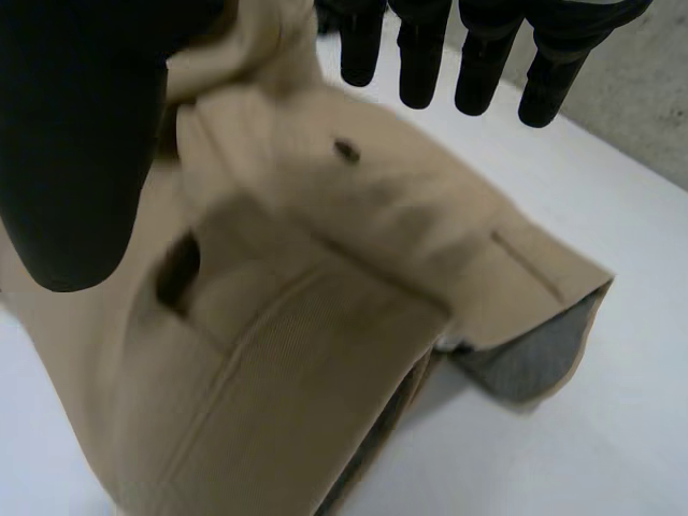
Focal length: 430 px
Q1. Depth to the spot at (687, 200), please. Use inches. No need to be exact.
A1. About 22 inches.

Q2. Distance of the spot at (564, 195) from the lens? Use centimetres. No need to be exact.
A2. About 44 centimetres.

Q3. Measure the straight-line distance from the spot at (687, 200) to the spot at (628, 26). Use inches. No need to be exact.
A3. About 10 inches.

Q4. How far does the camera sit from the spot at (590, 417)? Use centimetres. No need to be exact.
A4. About 24 centimetres.

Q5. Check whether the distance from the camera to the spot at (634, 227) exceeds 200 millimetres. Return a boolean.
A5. True

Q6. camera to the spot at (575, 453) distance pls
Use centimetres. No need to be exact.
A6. About 22 centimetres.

